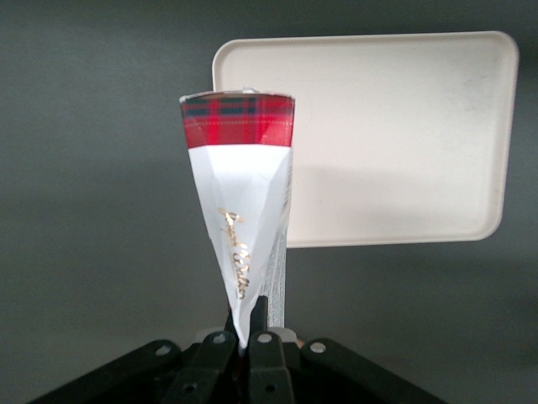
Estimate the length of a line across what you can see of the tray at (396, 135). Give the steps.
True size ≈ 26.9 cm
Edge pixels: (364, 36), (371, 244)
Size in the image = √((371 - 364)² + (244 - 36)²) = 208 px
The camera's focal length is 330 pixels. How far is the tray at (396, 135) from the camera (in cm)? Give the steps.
Distance from the camera = focal length × true size / size in the image = 330 × 26.9 / 208 = 42.7 cm
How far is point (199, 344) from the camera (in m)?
0.118
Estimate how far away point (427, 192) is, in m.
0.439
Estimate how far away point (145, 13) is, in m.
0.397
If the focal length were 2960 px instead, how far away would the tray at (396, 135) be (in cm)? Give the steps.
Distance from the camera = focal length × true size / size in the image = 2960 × 26.9 / 208 = 382.8 cm
